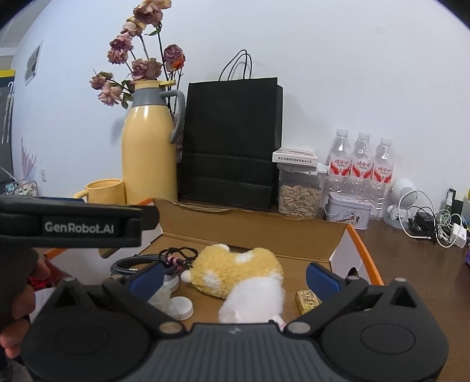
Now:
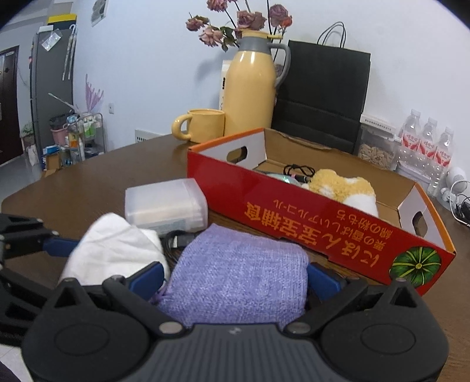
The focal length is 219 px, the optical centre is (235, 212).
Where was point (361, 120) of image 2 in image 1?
[274, 160]
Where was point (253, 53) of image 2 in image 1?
[146, 108]
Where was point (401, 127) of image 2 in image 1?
[328, 153]
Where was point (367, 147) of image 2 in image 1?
[288, 188]
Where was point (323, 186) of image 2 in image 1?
[206, 272]
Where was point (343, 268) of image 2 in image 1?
out of view
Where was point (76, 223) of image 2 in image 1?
out of view
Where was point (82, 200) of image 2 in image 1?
out of view
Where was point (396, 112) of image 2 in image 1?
[320, 138]
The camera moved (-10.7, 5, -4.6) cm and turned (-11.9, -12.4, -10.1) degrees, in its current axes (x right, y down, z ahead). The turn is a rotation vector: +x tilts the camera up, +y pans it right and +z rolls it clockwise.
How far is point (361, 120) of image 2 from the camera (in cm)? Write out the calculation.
Same point in image 1: (274, 160)
Lens distortion: too large to triangulate
Estimated depth ~ 43.5 cm
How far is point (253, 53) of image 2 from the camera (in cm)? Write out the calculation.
Same point in image 1: (146, 108)
Lens distortion: too large to triangulate
Estimated depth ~ 44.1 cm
